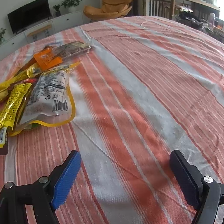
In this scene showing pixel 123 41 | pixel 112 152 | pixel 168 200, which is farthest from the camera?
pixel 123 41

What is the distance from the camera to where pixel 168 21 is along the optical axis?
1.509 feet

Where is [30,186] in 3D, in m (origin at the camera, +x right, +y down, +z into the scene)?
(-0.055, 0.047, 0.065)

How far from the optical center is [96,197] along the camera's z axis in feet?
0.315

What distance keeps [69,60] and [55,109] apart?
0.158 metres

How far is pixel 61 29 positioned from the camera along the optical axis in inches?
83.30

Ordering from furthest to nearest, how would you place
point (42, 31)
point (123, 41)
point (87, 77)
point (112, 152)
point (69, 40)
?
point (42, 31) → point (69, 40) → point (123, 41) → point (87, 77) → point (112, 152)

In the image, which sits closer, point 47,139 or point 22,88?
point 47,139

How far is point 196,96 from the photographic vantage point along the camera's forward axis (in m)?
0.155

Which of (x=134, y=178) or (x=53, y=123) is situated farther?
(x=53, y=123)

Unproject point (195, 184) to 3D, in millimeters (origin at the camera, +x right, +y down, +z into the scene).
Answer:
(49, 43, 60)

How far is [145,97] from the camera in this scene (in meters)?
0.163

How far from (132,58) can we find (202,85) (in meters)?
0.131

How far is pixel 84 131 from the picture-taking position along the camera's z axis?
14.1 centimetres

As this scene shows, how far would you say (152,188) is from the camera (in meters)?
0.095

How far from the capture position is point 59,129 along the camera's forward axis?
0.146 meters

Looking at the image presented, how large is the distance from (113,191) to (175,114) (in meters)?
0.105

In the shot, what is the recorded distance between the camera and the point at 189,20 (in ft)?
1.807

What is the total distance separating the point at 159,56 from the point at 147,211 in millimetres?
243

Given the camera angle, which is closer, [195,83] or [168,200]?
[168,200]

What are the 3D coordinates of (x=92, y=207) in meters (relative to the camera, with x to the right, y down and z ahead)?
(-0.018, 0.079, 0.091)

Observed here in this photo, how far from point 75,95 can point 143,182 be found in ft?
0.456

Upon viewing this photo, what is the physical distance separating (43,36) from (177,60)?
2.699 meters
